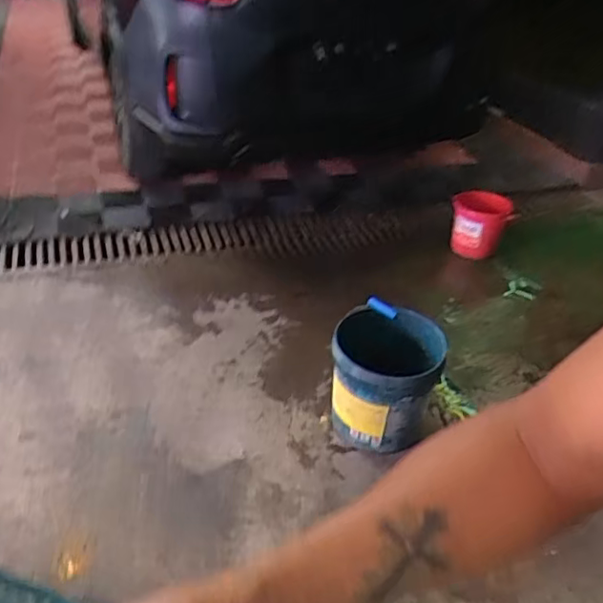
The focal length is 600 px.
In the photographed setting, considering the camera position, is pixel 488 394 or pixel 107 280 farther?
pixel 107 280

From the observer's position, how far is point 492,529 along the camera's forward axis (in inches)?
16.73

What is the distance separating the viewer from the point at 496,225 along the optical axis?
277.6 cm

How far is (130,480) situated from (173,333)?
0.580 m

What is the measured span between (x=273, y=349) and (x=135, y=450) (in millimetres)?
619

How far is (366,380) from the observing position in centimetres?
157.2

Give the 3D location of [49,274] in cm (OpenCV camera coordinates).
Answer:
(-114.4, -12.3, 271.2)

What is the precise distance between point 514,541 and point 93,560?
3.940ft

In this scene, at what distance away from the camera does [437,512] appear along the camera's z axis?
425 millimetres

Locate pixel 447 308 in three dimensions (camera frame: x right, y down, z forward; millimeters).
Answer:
(655, 32, 2676)

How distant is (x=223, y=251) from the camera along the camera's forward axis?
2936 mm

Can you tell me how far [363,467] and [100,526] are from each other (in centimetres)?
70.6

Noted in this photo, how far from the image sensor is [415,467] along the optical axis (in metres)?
0.444

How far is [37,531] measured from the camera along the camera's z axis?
151.4cm

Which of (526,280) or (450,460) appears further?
(526,280)

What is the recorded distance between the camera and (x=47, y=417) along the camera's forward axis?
1.803 meters

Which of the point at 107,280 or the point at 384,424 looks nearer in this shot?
the point at 384,424

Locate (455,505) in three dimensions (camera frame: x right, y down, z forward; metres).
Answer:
(0.109, 0.145, 0.425)

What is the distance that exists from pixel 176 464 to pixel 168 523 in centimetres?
24.5

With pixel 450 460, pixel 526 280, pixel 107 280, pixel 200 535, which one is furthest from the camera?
pixel 526 280

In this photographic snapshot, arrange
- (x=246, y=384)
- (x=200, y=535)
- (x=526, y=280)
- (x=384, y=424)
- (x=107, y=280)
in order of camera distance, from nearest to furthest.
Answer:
(x=200, y=535) → (x=384, y=424) → (x=246, y=384) → (x=107, y=280) → (x=526, y=280)

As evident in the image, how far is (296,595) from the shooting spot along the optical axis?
413 mm

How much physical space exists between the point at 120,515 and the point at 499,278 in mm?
1991
